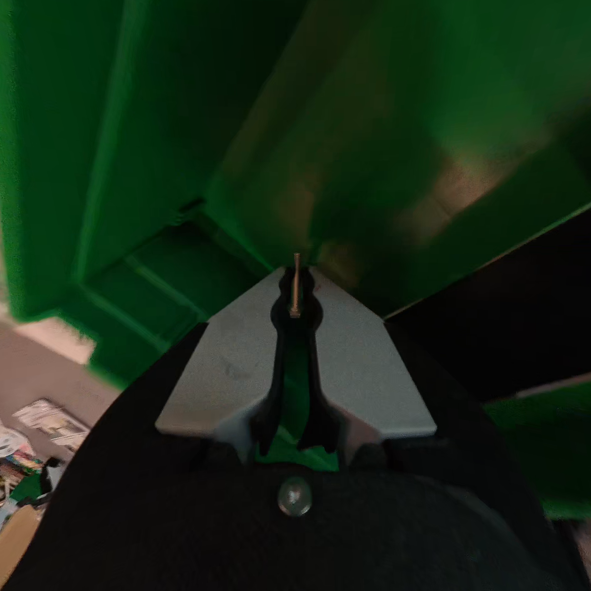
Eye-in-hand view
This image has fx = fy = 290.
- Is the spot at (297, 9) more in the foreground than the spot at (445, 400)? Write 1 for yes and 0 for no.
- 0
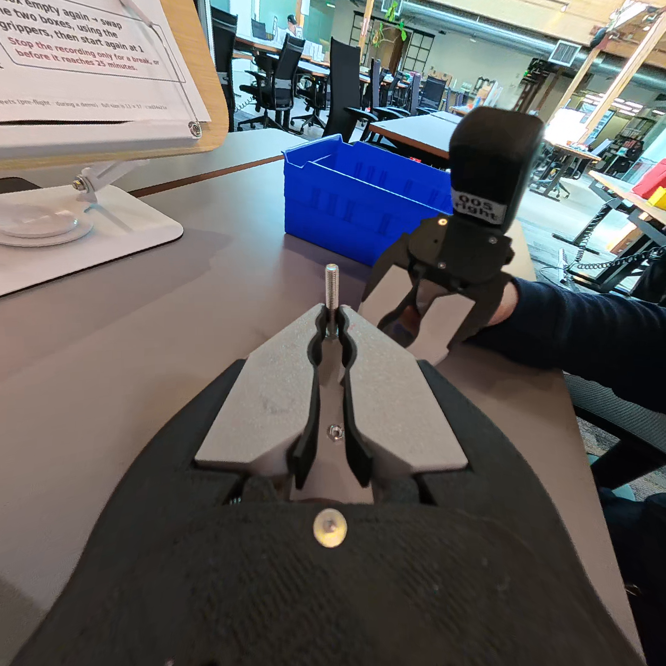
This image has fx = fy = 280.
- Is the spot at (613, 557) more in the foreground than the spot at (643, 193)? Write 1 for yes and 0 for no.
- 1
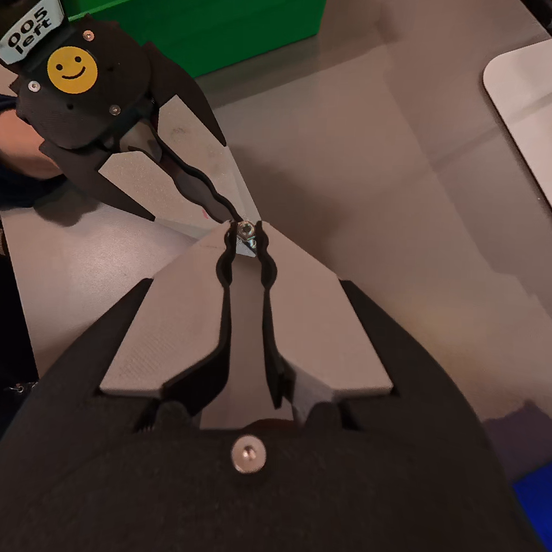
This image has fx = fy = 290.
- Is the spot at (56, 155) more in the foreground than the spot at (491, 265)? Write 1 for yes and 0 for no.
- 1
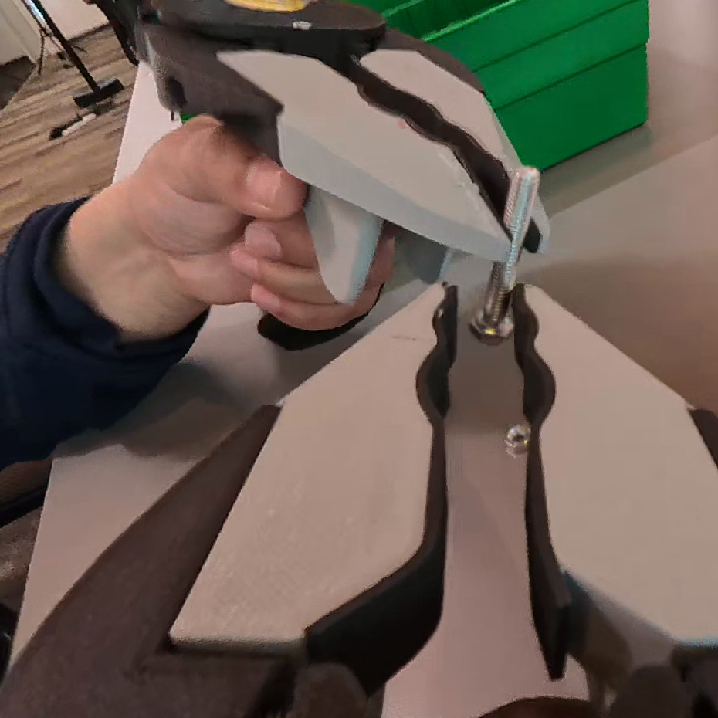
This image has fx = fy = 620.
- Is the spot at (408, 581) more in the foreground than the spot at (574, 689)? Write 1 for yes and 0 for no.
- 1
